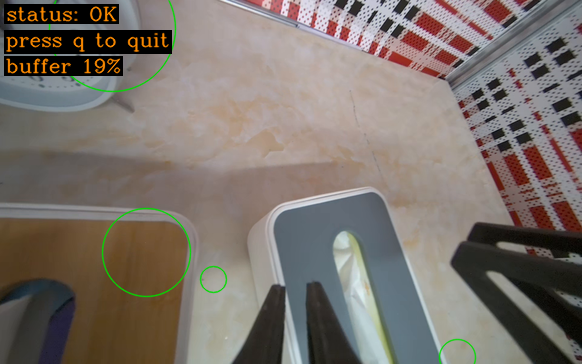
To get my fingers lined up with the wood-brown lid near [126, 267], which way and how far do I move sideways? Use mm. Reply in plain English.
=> For the wood-brown lid near [126, 267]: 83mm left.
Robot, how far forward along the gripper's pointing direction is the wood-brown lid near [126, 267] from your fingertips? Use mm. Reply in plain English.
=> Around 10mm to go.
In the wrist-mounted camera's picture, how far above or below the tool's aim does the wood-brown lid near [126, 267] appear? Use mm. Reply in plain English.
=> That's 6mm up, gripper frame.
